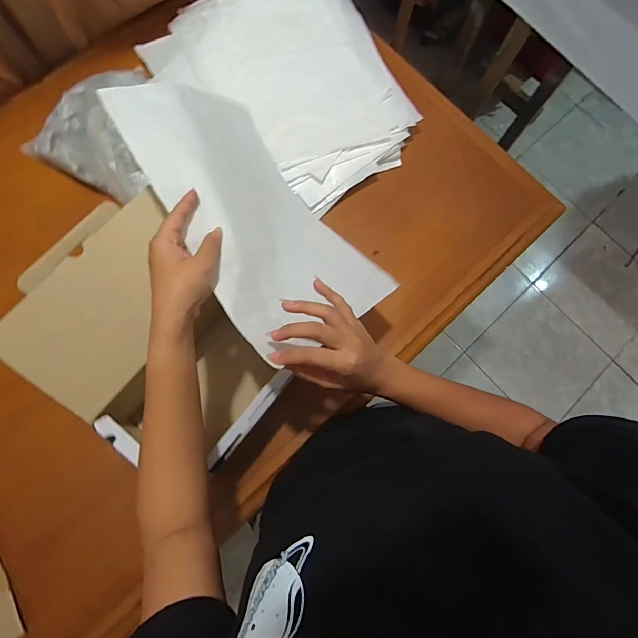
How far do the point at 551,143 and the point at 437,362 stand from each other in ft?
3.38

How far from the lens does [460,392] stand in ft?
1.29

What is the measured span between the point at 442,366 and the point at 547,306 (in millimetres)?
459

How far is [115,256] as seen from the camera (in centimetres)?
44.0

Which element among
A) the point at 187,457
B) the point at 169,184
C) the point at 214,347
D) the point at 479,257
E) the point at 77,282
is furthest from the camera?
the point at 479,257

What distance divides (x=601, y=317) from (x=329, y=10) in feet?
4.36

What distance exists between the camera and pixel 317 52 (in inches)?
24.95

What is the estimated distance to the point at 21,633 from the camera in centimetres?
44.6

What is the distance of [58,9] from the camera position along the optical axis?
0.58 meters

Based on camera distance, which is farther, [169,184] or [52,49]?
[52,49]

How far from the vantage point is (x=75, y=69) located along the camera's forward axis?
0.63m

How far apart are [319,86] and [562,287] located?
1161 millimetres

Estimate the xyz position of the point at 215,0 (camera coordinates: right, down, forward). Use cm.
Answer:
(-18.2, -55.8, 64.1)

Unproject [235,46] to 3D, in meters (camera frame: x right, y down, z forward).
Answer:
(-0.143, -0.464, 0.621)

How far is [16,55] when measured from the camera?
0.59 m

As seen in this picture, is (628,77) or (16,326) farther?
(628,77)

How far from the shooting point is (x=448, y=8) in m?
1.32

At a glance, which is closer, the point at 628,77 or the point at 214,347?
the point at 214,347

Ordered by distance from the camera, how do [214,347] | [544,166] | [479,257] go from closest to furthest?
[214,347] → [479,257] → [544,166]

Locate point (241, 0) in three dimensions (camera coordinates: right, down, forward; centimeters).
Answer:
(-13.4, -55.4, 63.6)

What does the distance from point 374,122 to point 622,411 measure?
4.309 ft

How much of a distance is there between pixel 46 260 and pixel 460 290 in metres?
0.56

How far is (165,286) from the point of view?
1.073 feet
